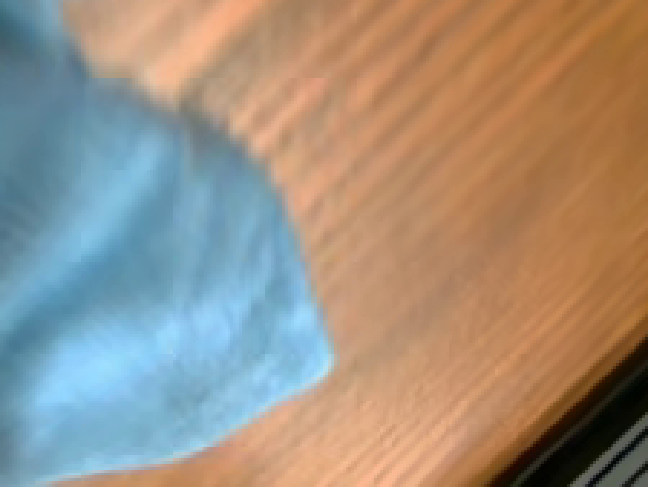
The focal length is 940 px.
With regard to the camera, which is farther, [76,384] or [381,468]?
[381,468]

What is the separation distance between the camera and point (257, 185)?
0.18 metres

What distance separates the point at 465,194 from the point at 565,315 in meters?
0.07

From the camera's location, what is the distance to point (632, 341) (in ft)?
0.97

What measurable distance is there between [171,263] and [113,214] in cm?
1.8

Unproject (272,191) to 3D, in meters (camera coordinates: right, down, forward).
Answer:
(-0.010, -0.010, 0.185)

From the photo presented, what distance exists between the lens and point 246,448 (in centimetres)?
22.1

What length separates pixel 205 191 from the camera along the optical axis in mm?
173

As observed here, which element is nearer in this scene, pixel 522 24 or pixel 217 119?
pixel 217 119

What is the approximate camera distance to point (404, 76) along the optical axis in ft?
0.61

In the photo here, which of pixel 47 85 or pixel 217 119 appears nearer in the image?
pixel 47 85

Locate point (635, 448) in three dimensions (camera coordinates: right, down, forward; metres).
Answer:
(0.098, 0.064, 0.292)

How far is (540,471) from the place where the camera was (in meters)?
0.30

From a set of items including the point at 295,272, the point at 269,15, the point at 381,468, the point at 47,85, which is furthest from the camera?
the point at 381,468

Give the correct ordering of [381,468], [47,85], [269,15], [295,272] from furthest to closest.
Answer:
[381,468] > [295,272] > [269,15] > [47,85]

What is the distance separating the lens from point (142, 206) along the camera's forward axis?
163 millimetres

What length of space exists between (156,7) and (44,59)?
21mm

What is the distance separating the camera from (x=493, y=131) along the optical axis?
0.690 ft

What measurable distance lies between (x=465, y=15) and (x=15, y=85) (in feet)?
0.30

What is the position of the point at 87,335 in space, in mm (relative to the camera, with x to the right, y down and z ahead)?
(-42, 16, 168)

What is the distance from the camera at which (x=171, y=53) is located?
15.8cm

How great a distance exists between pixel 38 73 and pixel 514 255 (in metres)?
0.14

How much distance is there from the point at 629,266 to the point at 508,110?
0.09 meters
